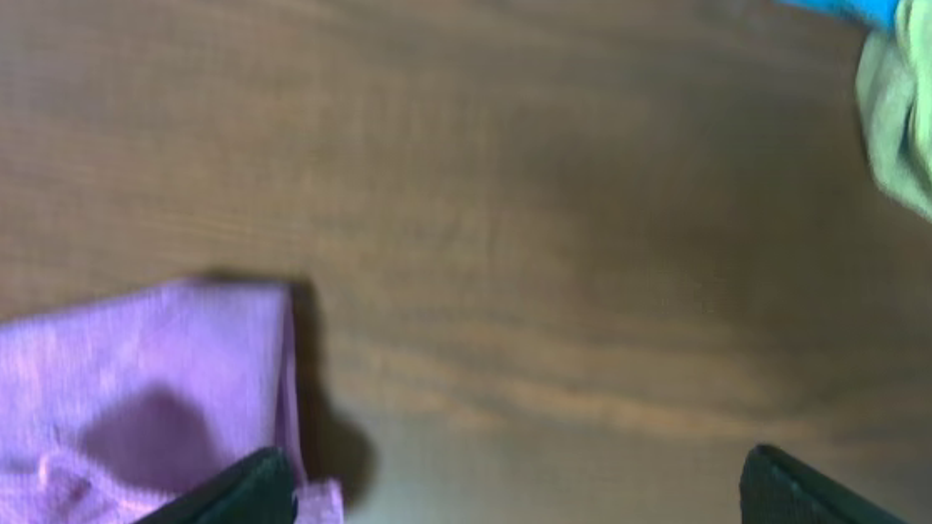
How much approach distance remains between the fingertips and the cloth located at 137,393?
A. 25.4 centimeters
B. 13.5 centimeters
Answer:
B. 13.5 centimeters
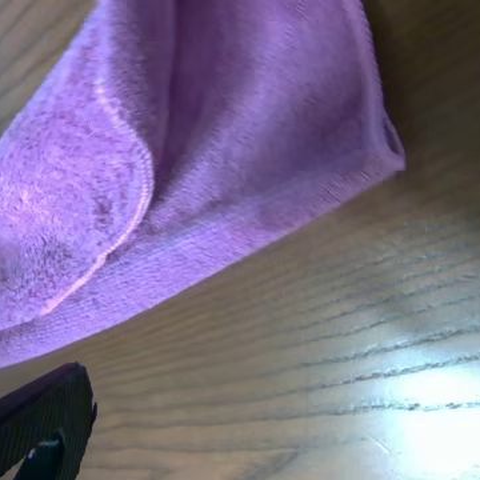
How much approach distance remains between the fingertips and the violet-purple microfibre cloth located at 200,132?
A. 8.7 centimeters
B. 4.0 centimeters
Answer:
A. 8.7 centimeters
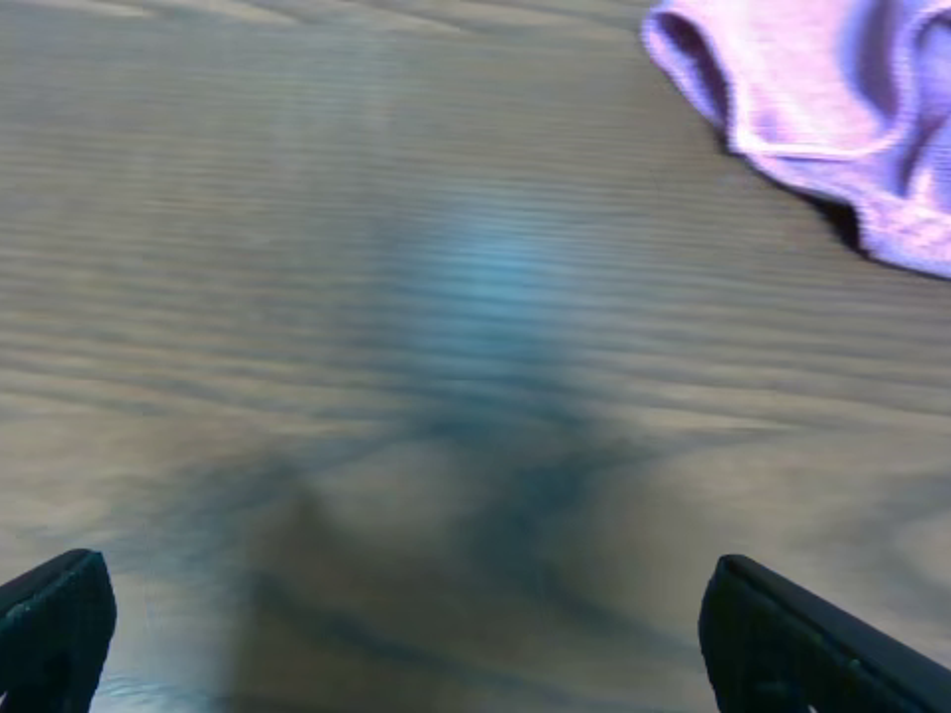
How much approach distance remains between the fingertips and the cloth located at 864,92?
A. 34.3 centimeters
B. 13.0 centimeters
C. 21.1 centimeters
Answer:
C. 21.1 centimeters
